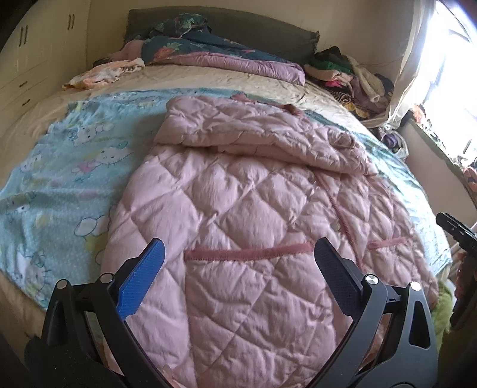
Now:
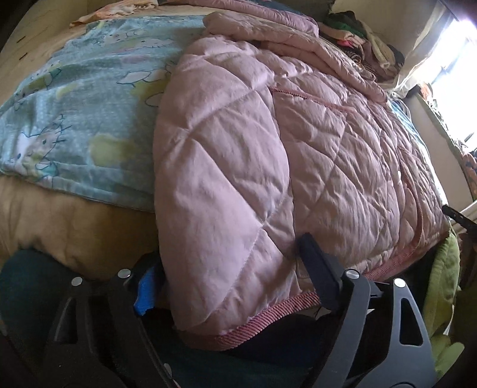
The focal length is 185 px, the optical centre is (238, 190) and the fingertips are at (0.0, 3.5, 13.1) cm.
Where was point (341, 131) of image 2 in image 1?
[256, 294]
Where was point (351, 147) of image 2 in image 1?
[264, 310]
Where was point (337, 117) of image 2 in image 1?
[256, 277]
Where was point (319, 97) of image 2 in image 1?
[246, 245]
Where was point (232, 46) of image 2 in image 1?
[165, 178]
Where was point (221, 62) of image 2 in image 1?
[143, 224]
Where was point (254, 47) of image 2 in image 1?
[199, 159]
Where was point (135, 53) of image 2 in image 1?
[91, 179]
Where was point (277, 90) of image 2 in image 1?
[190, 257]
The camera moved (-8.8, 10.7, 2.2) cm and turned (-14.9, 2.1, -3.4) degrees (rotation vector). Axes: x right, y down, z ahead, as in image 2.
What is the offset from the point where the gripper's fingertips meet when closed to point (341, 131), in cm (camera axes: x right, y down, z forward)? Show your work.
Match in image 1: (256, 294)
Lens distortion: too large to triangulate
Depth ≈ 14.3 cm
Right of the camera ≈ 9.5 cm
Down from the camera ≈ -5.4 cm
From the fingertips = (right, down, depth) - fingertips = (9.5, -5.4, 14.3) - (0.0, 3.5, 13.1) = (9.5, -8.9, 1.2) cm
Between the fingers? no
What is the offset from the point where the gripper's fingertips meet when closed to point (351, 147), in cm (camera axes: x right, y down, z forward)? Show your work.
Match in image 1: (264, 310)
Lens distortion: too large to triangulate
Depth ≈ 13.8 cm
Right of the camera ≈ 10.0 cm
Down from the camera ≈ -3.8 cm
From the fingertips = (right, down, depth) - fingertips = (10.0, -3.8, 13.8) - (0.0, 3.5, 13.1) = (10.0, -7.3, 0.7) cm
Between the fingers? no
